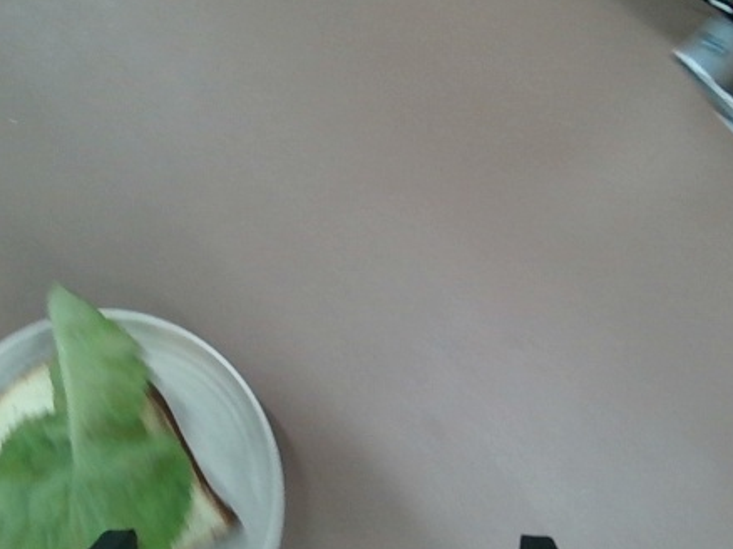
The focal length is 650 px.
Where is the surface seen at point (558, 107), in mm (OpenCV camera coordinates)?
(119, -102, 405)

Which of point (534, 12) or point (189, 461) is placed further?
point (534, 12)

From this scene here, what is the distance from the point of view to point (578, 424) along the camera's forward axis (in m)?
0.361

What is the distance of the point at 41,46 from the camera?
1.389 ft

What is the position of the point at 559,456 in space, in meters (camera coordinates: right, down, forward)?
(0.109, 0.102, 0.357)

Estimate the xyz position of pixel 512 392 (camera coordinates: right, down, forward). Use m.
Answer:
(0.084, 0.068, 0.366)

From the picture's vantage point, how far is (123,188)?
40.0cm

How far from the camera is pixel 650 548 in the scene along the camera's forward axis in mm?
344

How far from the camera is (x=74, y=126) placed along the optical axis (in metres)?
0.410

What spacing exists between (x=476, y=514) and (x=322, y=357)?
0.124 metres

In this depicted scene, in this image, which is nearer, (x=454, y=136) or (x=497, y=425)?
(x=497, y=425)

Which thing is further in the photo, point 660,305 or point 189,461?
point 660,305

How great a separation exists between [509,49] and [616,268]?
0.503 ft

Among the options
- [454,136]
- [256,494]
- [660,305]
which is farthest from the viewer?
[454,136]

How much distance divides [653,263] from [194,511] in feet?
0.973

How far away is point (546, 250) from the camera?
15.13 inches

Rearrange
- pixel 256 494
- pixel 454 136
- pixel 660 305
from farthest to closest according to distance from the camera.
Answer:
pixel 454 136
pixel 660 305
pixel 256 494

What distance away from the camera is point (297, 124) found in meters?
0.407

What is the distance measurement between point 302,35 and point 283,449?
10.10 inches

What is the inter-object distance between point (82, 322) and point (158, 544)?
12.3 cm

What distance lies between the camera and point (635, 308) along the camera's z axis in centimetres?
37.5

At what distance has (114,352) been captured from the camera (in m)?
0.339

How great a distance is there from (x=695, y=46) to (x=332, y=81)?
0.738ft
